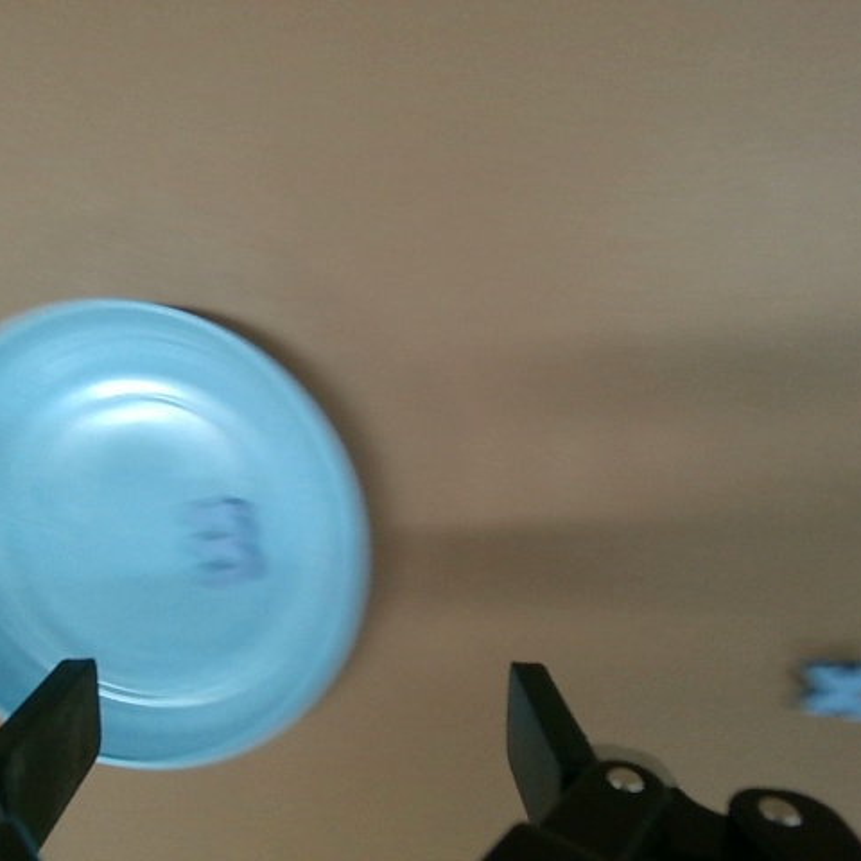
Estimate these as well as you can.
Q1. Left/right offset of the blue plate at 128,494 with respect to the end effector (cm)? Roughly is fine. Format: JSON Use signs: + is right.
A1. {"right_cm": -8}

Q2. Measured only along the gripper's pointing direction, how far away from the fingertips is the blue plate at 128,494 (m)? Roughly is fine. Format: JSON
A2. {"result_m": 0.14}

